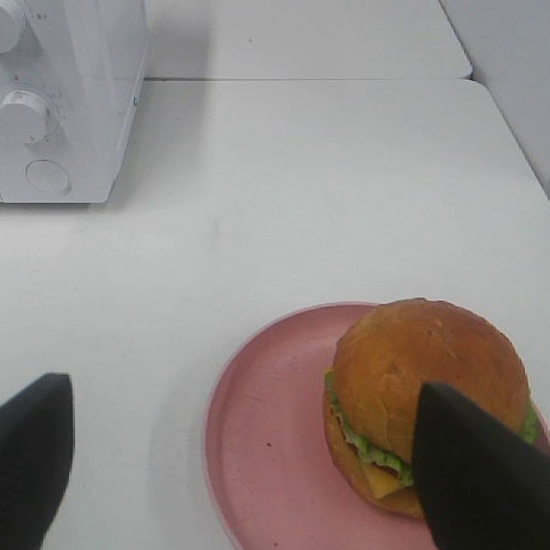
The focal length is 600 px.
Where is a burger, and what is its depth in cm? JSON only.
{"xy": [420, 359], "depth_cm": 30.1}
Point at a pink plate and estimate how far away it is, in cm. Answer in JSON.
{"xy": [263, 459], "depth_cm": 36.9}
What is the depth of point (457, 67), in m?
0.70
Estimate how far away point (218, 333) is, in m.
0.44
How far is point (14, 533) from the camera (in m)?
0.09
